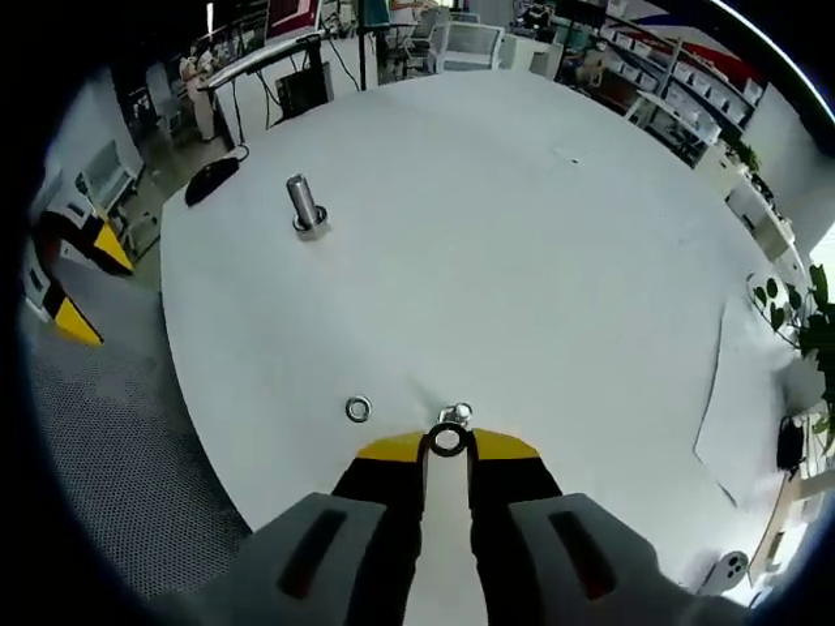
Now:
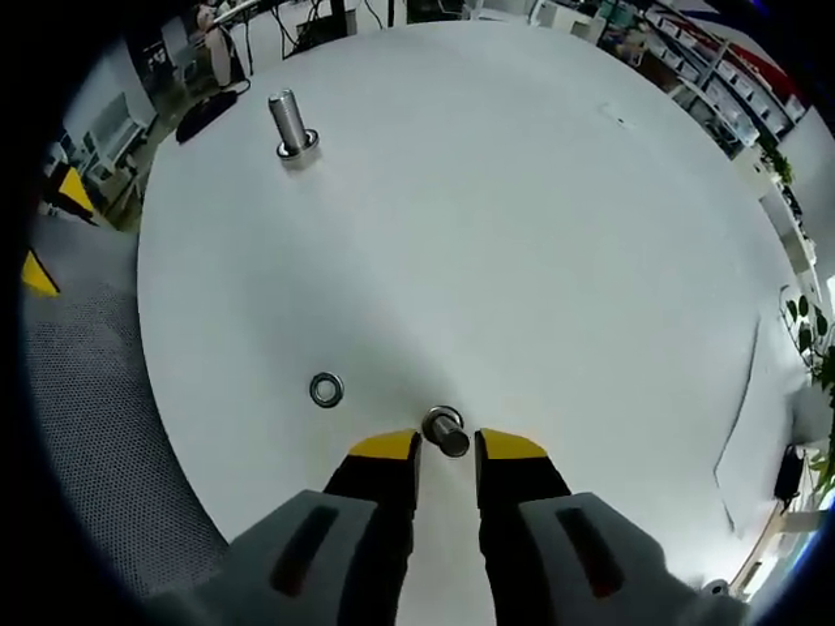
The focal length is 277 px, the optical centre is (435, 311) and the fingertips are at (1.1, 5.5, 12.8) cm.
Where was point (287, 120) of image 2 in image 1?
[302, 201]
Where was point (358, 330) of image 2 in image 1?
[377, 363]
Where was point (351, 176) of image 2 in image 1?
[357, 246]
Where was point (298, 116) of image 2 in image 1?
[310, 197]
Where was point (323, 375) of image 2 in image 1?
[354, 398]
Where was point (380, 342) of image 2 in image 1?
[394, 370]
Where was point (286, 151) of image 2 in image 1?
[301, 226]
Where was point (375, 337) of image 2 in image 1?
[390, 367]
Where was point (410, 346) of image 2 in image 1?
[417, 371]
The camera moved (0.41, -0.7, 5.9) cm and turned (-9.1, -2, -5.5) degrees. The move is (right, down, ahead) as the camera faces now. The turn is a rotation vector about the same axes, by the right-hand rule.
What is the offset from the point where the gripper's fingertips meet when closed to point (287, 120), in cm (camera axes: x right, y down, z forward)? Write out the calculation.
In image 1: (302, 201)
Lens distortion: too large to triangulate
Depth by eye ≈ 14.2 cm
Right of the camera ≈ -10.7 cm
Down from the camera ≈ -13.8 cm
Offset = (right, down, depth) − fingertips = (-10.7, -13.8, 14.2) − (1.1, 5.5, 12.8) = (-11.8, -19.3, 1.4) cm
Is that point where the fingertips would close? no
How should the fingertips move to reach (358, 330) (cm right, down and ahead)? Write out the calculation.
In image 1: (377, 363)
Lens distortion: small
With the camera's turn undone = (377, 363) rotated by (9.1, 2, 5.5) degrees = (385, 313)
Parallax in x = 385 − 358 = 27 px
Pixels from centre = 385 − 435 = -50 px
Depth = (focal length × move right − pixels from centre × move ahead) ÷ parallax = (277 × 0.41 − (-50) × 5.9) ÷ 27 = (113.57 − (-295)) ÷ 27 = 408.57 ÷ 27 = 15.1 cm
Right of the camera ≈ -4.4 cm
Down from the camera ≈ 1.1 cm
Offset = (right, down, depth) − fingertips = (-4.4, 1.1, 15.1) − (1.1, 5.5, 12.8) = (-5.5, -4.4, 2.3) cm
Is that point where the fingertips would close? no
